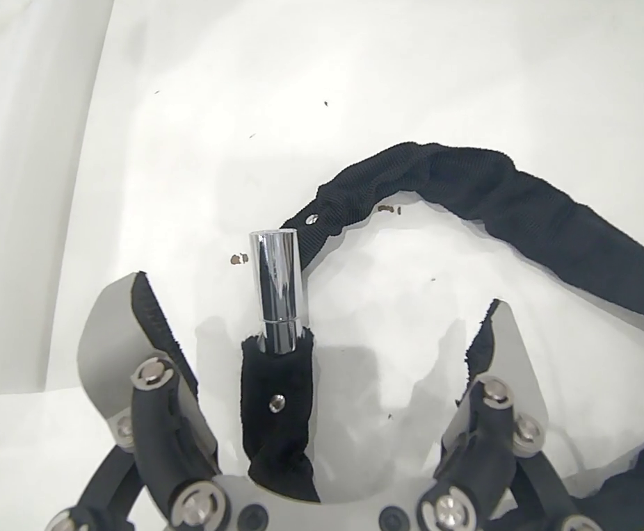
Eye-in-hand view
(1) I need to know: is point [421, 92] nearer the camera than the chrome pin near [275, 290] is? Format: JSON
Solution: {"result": false}
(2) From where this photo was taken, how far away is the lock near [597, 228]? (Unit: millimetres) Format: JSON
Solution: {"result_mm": 143}
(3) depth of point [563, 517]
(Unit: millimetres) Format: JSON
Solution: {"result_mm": 61}
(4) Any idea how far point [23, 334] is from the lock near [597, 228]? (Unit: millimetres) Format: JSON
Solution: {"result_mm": 277}
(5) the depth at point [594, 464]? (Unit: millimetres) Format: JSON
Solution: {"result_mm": 126}
